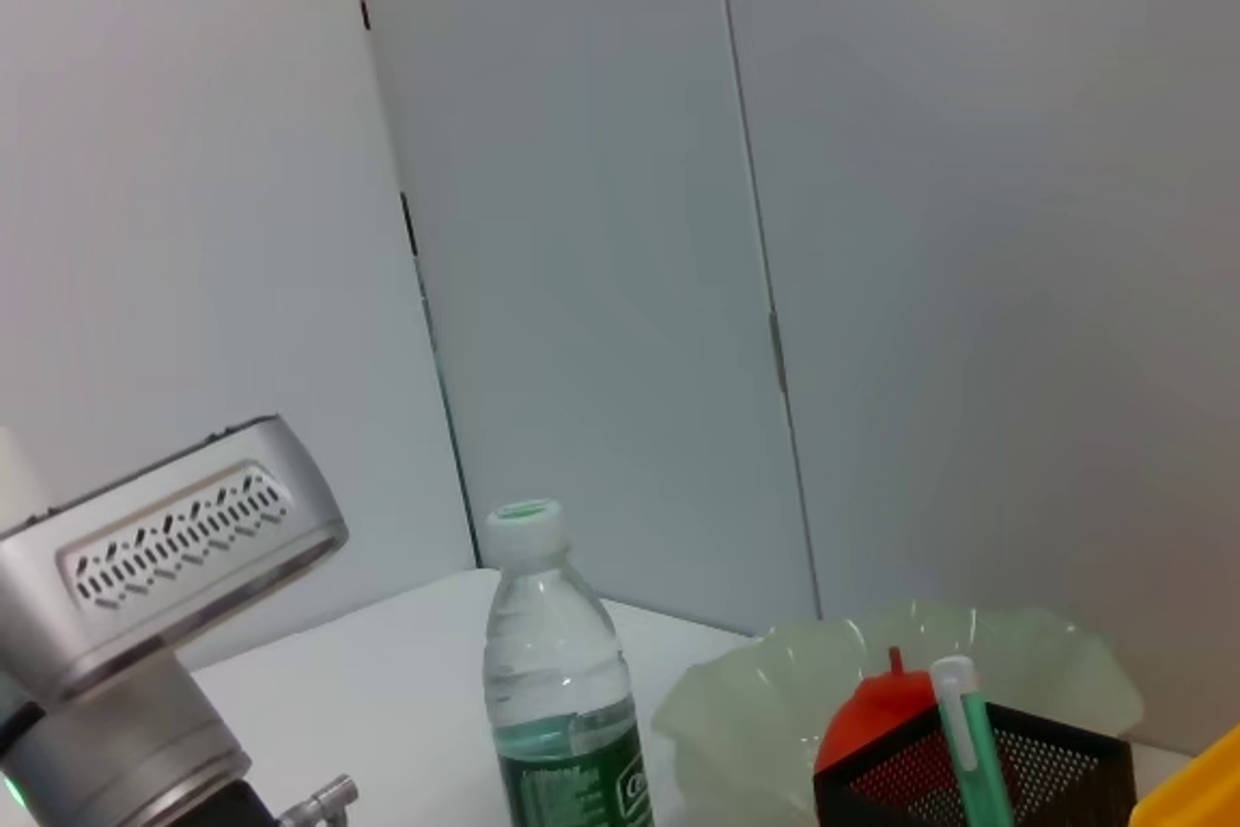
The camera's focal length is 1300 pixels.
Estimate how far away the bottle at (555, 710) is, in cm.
52.2
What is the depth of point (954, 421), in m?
0.661
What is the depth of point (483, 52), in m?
0.898
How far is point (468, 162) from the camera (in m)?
0.949
